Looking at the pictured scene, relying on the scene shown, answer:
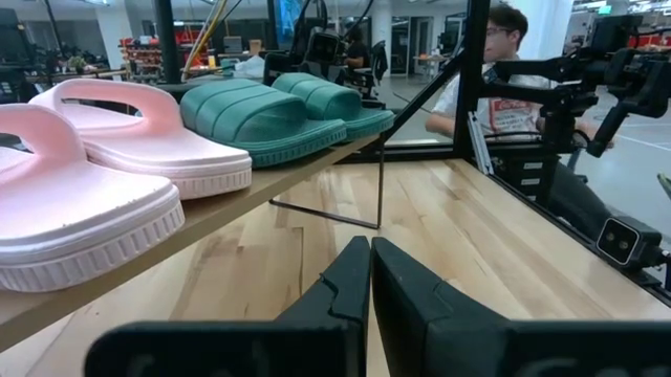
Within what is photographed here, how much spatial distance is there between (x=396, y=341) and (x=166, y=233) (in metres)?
0.167

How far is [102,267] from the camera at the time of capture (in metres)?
0.170

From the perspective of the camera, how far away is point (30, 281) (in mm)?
159

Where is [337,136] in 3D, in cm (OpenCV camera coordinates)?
(-0.2, -6.3, 38.6)

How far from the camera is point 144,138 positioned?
301mm

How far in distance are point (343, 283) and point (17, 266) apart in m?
0.171

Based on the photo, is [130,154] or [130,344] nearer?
[130,344]

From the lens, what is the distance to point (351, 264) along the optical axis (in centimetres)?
8.3

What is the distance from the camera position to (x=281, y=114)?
1.124 feet

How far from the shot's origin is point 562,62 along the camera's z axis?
29.16 inches

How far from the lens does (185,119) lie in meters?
0.356

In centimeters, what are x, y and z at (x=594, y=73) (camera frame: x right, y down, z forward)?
(53.3, -24.6, 69.8)

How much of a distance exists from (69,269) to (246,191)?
147 millimetres

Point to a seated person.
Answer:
(501, 43)

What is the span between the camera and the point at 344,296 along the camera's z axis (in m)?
0.066

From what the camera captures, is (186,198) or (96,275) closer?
(96,275)

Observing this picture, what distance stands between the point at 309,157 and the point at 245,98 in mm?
90

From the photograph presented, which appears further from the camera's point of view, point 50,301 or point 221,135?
point 221,135
